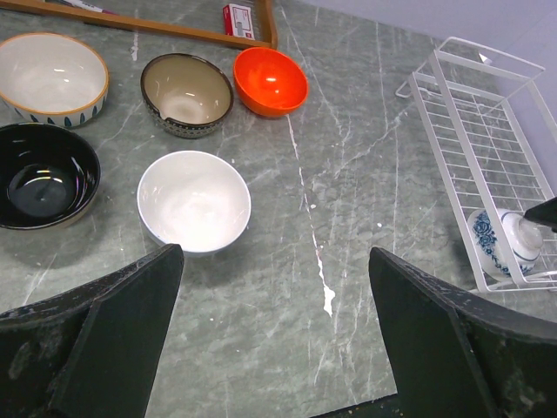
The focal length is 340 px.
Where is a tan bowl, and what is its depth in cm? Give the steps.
Position in the image: (186, 91)
Opposite edges: (153, 60), (218, 125)
Span in pixels = sqrt((218 - 153)^2 + (125 - 60)^2) = 92 px
Actual span: about 11.5 cm
Distance = focal length * actual span / span in pixels = 340 * 11.5 / 92 = 42.5 cm
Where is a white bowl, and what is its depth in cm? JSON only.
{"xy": [194, 202], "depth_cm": 40.7}
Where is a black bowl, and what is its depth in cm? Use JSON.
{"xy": [49, 165], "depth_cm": 35.5}
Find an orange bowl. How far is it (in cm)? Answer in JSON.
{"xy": [271, 83], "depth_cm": 52.0}
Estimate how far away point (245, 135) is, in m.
0.49
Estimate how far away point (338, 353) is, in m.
0.41
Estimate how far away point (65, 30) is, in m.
0.45
